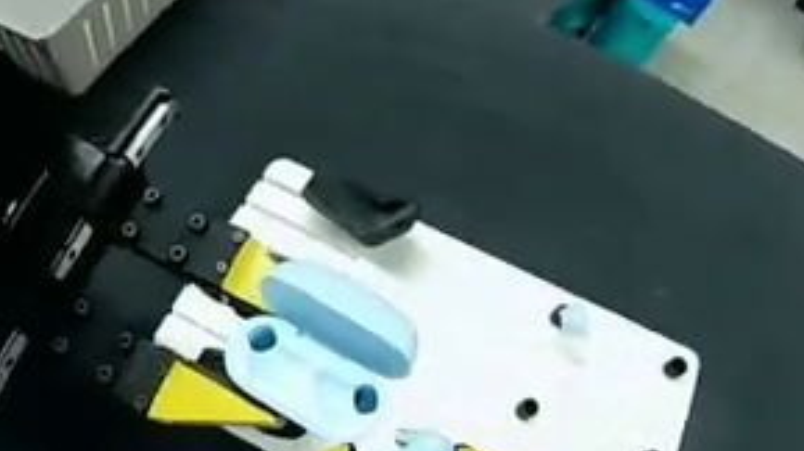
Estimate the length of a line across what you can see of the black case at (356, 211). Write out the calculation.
True span ≈ 6.3 cm
Opposite edges: (304, 191), (408, 231)
Span in the image = √((408 − 304)² + (231 − 191)²) = 111 px
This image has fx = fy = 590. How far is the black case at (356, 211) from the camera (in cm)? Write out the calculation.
Depth = focal length × true span ÷ span in the image = 590 × 6.3 ÷ 111 = 33.5 cm
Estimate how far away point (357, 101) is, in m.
0.405
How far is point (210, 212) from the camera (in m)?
0.351
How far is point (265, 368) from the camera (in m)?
0.159
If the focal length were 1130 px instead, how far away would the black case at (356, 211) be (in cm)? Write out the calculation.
Depth = focal length × true span ÷ span in the image = 1130 × 6.3 ÷ 111 = 64.1 cm
